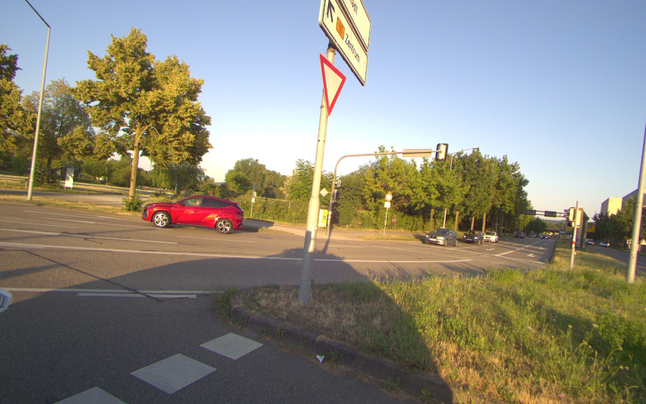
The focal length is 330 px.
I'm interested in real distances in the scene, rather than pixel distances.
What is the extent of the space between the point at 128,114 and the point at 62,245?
16.5 m

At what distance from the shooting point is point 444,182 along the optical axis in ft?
105

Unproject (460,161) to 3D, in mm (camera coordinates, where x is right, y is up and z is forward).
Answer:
(16519, 5860, 40353)

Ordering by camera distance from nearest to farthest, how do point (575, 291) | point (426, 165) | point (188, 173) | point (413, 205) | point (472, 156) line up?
1. point (575, 291)
2. point (426, 165)
3. point (413, 205)
4. point (472, 156)
5. point (188, 173)

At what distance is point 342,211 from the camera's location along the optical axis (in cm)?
3276

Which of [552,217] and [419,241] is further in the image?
[552,217]

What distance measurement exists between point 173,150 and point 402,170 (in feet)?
70.1

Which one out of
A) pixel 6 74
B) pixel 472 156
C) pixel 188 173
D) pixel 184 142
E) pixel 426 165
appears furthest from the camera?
pixel 188 173

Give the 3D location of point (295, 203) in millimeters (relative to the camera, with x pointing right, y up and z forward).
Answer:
(-2653, 636, 30656)

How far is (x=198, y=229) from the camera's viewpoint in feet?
53.7

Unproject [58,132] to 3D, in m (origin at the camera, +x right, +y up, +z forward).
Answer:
(-22.19, 6.32, 27.73)

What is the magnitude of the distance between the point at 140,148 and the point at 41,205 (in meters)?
5.80

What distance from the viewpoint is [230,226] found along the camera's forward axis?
51.4ft

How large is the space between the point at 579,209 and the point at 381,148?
1873 centimetres

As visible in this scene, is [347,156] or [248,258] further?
[347,156]

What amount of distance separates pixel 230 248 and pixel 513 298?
818 centimetres

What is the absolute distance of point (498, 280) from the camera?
879 cm

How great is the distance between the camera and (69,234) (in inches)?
380

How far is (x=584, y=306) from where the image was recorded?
22.7 feet

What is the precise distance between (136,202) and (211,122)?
290 inches

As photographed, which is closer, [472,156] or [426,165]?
[426,165]

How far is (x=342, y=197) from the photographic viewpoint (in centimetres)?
3220

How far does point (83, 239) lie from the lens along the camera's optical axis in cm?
900
